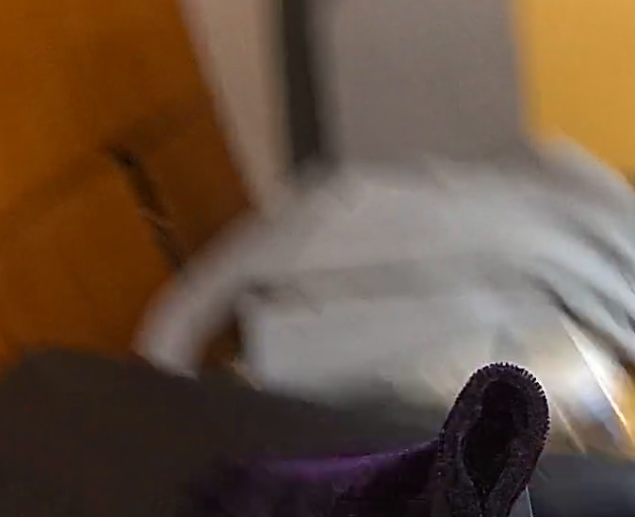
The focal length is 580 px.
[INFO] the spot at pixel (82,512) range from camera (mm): 511
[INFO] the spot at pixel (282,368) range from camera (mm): 774
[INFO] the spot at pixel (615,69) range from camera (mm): 692
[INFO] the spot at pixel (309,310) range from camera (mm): 778
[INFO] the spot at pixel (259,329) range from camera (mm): 812
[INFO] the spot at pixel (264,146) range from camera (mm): 1516
